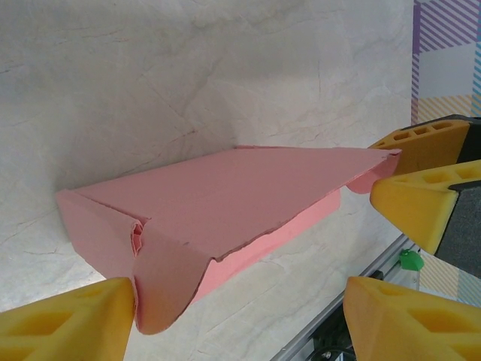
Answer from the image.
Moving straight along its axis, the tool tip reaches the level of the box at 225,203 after 5cm.
